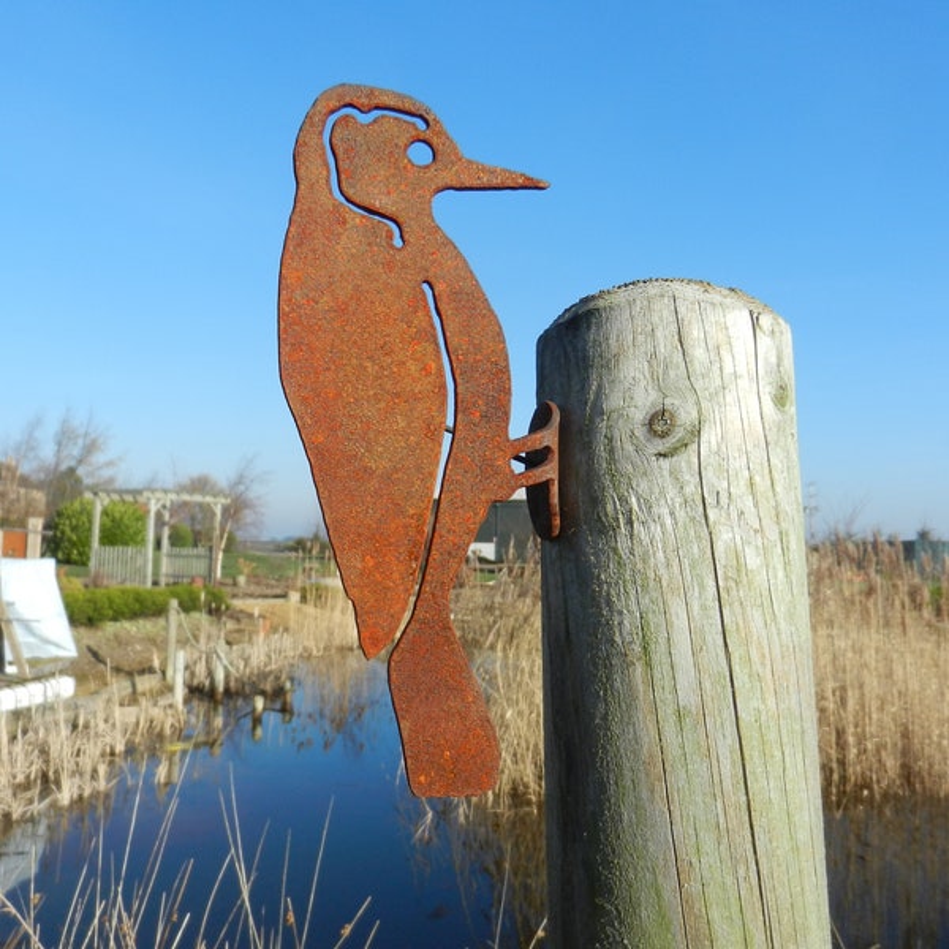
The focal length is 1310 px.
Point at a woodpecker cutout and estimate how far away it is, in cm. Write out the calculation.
Pixel: (400, 402)
Opposite edges: (362, 86), (451, 794)
Size in pixels = √((451 − 362)² + (794 − 86)²) = 714 px
Actual size ≈ 26.9 cm
Depth = focal length × actual size / size in pixels = 1310 × 26.9 / 714 = 49.4 cm
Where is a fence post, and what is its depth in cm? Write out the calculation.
Pixel: (680, 631)
Opposite edges: (666, 280), (690, 945)
Size in pixels = √((690 − 666)² + (945 − 280)²) = 665 px
Actual size ≈ 24.8 cm
Depth = focal length × actual size / size in pixels = 1310 × 24.8 / 665 = 48.9 cm
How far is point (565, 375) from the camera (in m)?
0.512
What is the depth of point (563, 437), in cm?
50.8
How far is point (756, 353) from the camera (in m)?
0.500
